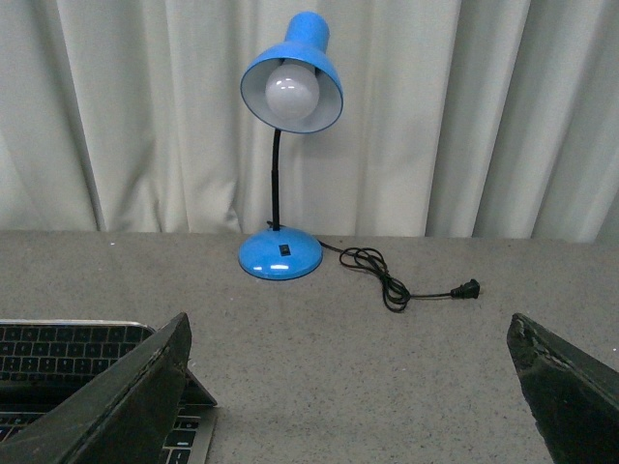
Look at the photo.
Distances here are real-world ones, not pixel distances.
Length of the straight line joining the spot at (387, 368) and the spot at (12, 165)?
about 67.5 cm
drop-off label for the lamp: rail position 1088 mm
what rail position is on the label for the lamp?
the label says rail position 1088 mm.
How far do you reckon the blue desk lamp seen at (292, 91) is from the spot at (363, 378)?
about 32.0 cm
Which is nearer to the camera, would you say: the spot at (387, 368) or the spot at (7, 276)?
the spot at (387, 368)
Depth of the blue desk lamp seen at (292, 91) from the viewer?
about 39.9 cm
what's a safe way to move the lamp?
hold it by the base and keep the cord from snagging.
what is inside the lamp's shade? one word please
bulb
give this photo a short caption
a blue desk lamp on a grey surface
